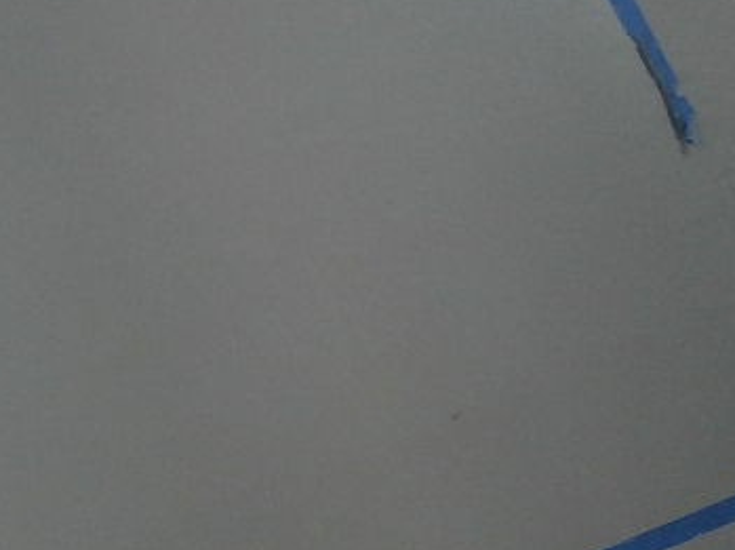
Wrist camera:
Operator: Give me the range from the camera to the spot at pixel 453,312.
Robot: 435 millimetres
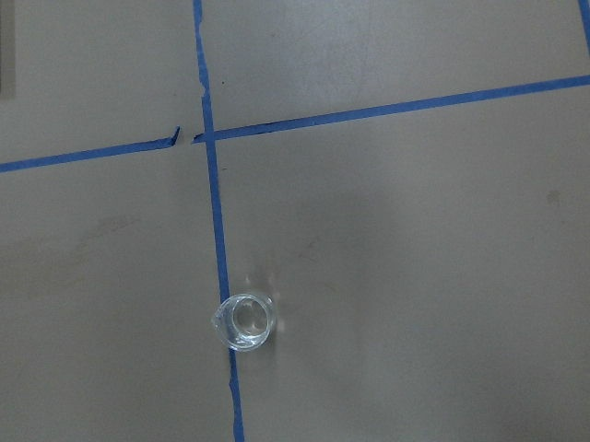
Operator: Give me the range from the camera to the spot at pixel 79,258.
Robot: 456 millimetres
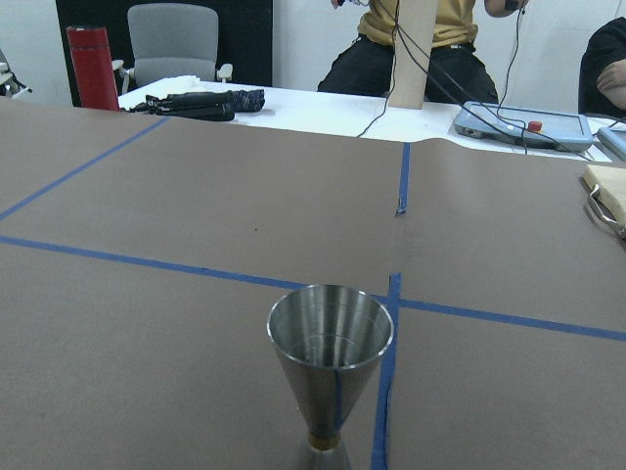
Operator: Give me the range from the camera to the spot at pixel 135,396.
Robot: 282 millimetres
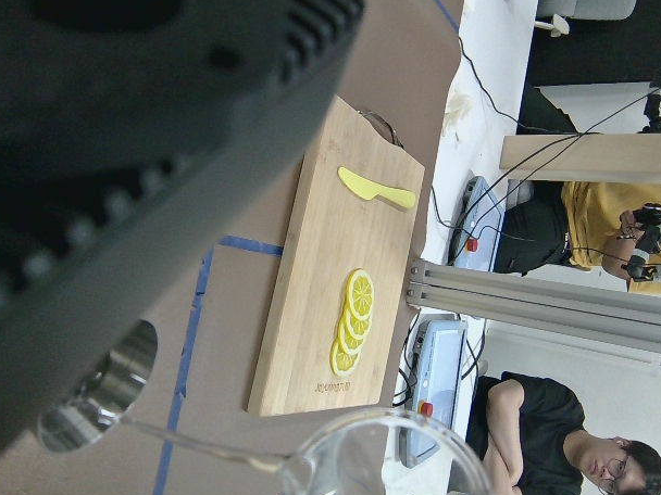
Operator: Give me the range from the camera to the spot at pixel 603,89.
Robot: 2373 millimetres
